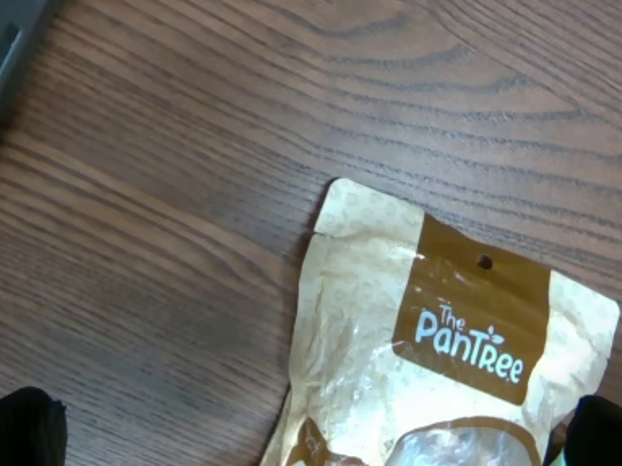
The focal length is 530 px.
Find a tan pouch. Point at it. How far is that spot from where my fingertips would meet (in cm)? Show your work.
Where the fingertips would meet: at (302, 420), depth ~ 9.5 cm
Tan pouch: at (453, 338), depth ~ 21.6 cm
Forward = object depth - fingertip depth = 21.6 - 9.5 = 12.1 cm
Right of the fingertips ~ 6.1 cm
Down from the fingertips ~ 0.9 cm
Total distance = sqrt(forward**2 + right**2 + down**2) = sqrt(12.1**2 + 6.1**2 + 0.9**2) = 13.6 cm
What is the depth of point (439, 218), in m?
0.242
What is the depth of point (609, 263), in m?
0.252
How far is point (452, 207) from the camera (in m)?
0.242
